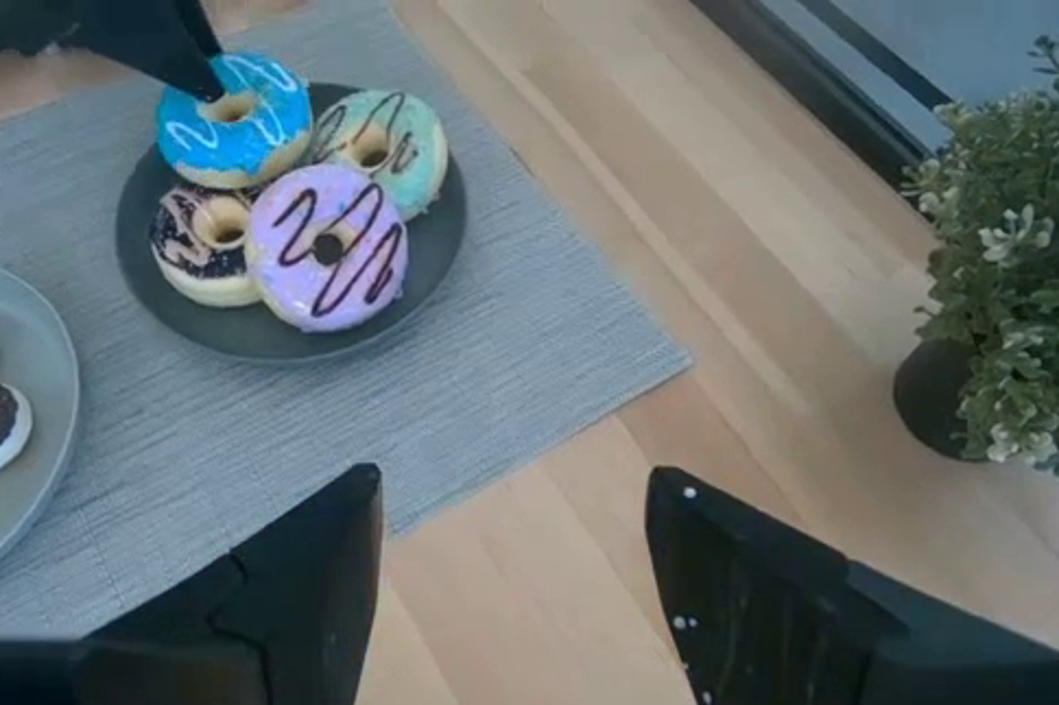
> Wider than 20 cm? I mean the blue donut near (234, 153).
no
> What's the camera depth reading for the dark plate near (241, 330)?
about 37.3 cm
